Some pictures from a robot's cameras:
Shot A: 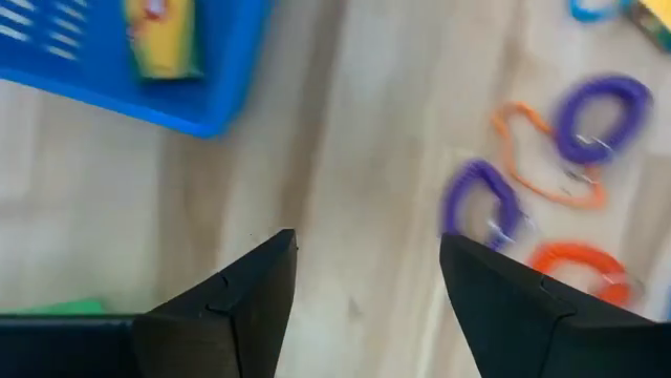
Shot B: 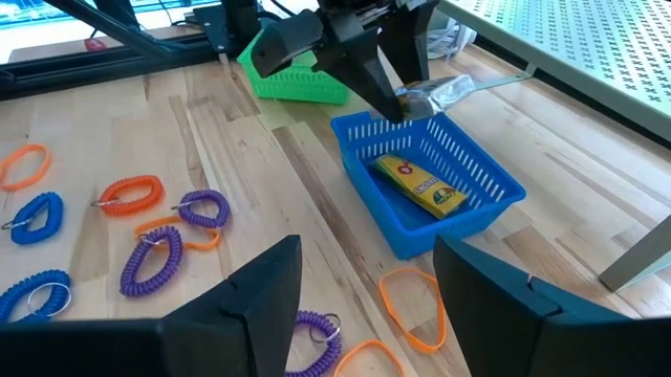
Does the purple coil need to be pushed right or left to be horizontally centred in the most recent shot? right
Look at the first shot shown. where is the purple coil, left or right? right
